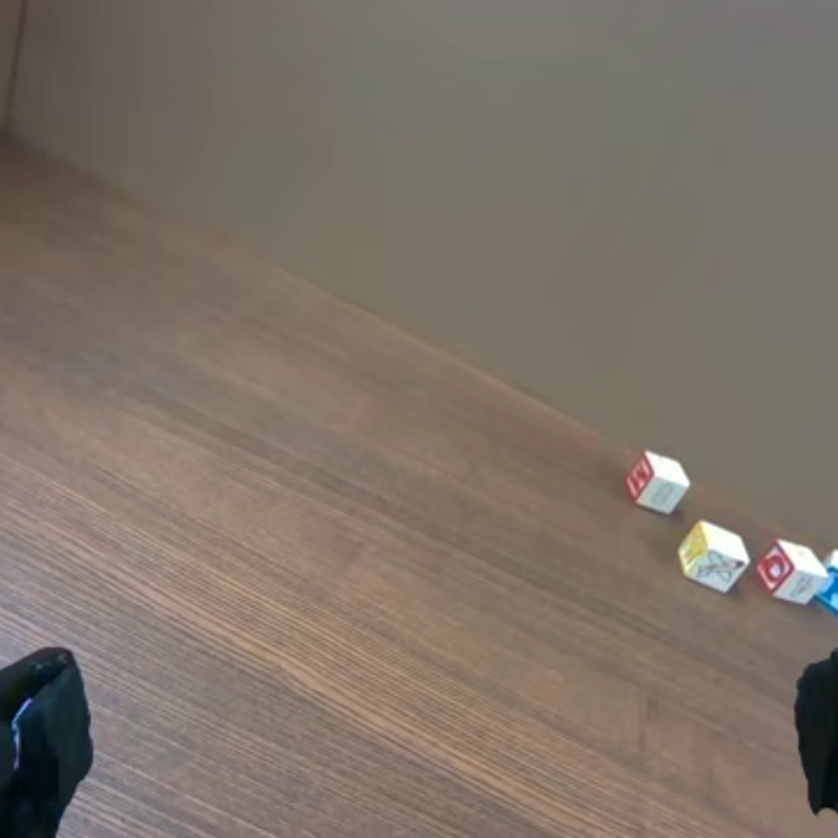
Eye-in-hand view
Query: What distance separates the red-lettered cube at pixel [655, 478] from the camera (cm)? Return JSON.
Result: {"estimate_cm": 53.7}
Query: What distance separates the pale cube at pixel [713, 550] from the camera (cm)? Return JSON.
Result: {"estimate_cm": 48.2}
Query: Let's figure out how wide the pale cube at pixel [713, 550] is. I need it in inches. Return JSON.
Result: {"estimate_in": 1.6}
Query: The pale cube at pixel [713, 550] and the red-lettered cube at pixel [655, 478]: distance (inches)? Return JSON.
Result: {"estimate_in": 2.9}
